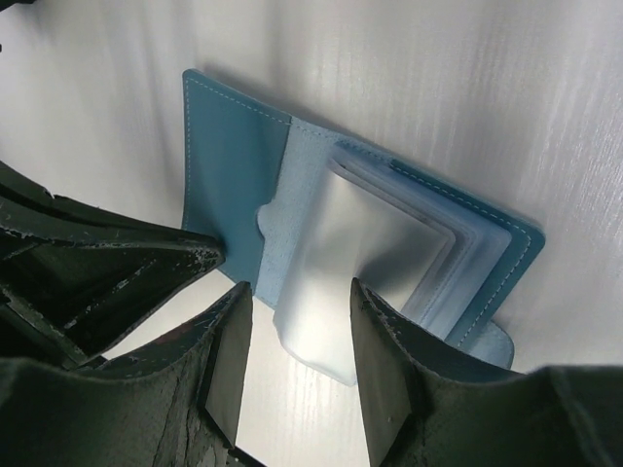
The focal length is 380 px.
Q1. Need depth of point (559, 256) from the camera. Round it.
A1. It's 12 centimeters away.

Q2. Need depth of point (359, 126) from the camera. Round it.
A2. It's 15 centimeters away.

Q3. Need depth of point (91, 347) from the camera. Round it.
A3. It's 17 centimeters away.

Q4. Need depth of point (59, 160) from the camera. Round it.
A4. It's 28 centimeters away.

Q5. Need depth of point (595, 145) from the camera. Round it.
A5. It's 11 centimeters away.

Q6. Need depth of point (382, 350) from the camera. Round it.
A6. It's 9 centimeters away.

